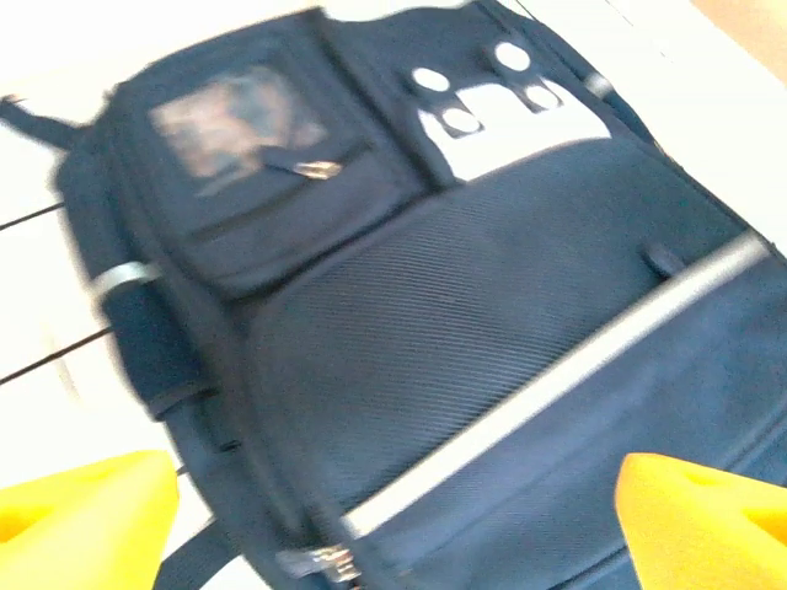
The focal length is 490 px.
- Is the strap at (53, 132) on the right-hand or left-hand side of the bag at (413, 282) in this picture?
A) left
B) right
- A
- to bring the bag at (413, 282) to the strap at (53, 132), closer to camera or farther from camera?
A) closer
B) farther
- B
- On screen, must the strap at (53, 132) move down or up to reach the bag at (413, 282)?
A) down
B) up
- A
